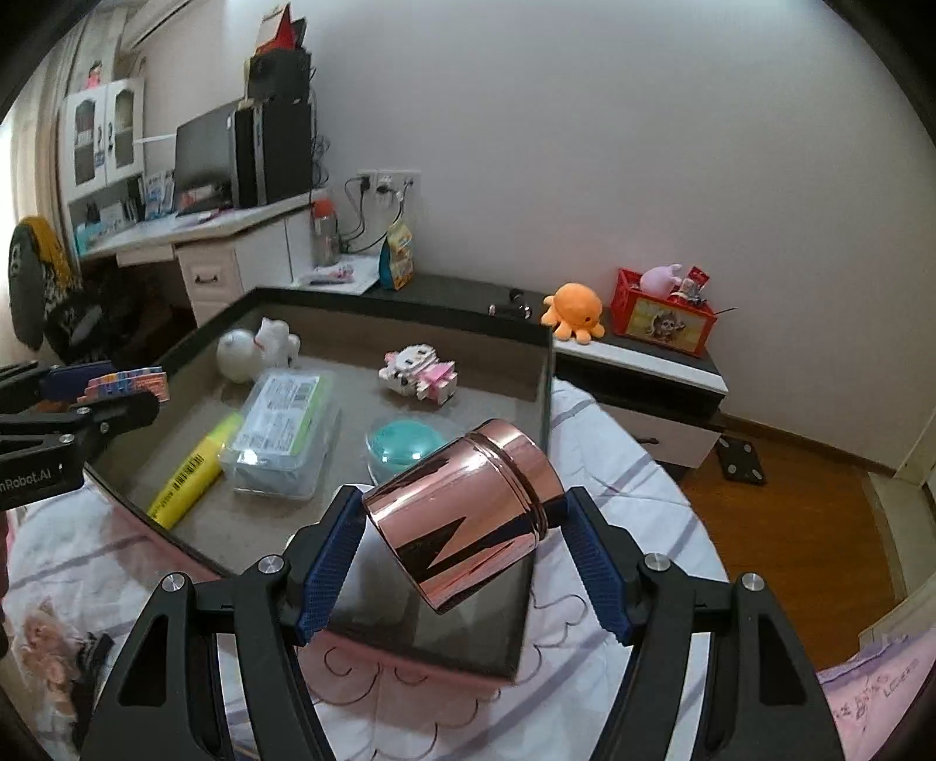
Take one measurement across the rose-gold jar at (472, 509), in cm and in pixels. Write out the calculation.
Physical size ≈ 4.0 cm
Opposite edges: (435, 452), (509, 565)
Size in pixels = sqrt((509 - 435)^2 + (565 - 452)^2) = 135 px
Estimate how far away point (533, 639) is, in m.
0.143
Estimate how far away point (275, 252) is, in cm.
98.4
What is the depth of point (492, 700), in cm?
11.9
